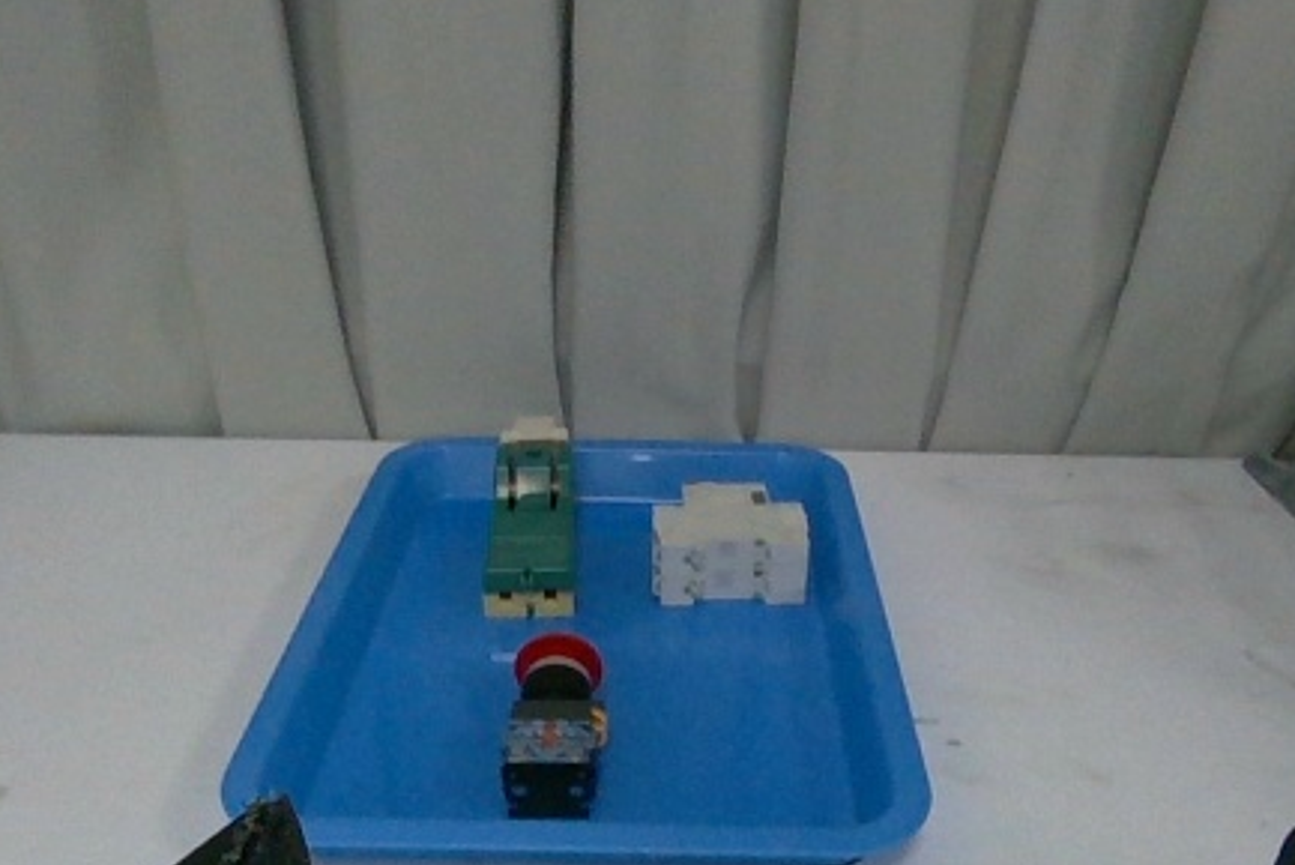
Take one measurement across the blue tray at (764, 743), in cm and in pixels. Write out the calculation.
Real size: about 26.2 cm
Edges: (288, 644), (895, 658)
Size in the image = sqrt((895 - 288)^2 + (658 - 644)^2) = 607 px
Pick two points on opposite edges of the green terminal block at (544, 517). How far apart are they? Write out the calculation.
Real size: about 4.4 cm
Edges: (491, 517), (575, 517)
Size in the image = 575 - 491 = 84 px
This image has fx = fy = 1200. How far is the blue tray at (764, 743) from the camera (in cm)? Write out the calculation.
Distance from the camera = focal length * real size / size in the image = 1200 * 26.2 / 607 = 51.8 cm
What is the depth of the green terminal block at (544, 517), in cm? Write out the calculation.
Distance from the camera = focal length * real size / size in the image = 1200 * 4.4 / 84 = 62.9 cm
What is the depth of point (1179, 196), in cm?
64.0
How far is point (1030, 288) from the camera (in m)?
0.683
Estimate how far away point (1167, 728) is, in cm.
53.0
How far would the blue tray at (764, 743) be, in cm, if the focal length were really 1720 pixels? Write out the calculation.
Distance from the camera = focal length * real size / size in the image = 1720 * 26.2 / 607 = 74.2 cm
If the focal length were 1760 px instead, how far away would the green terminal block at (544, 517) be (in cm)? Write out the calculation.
Distance from the camera = focal length * real size / size in the image = 1760 * 4.4 / 84 = 92.2 cm
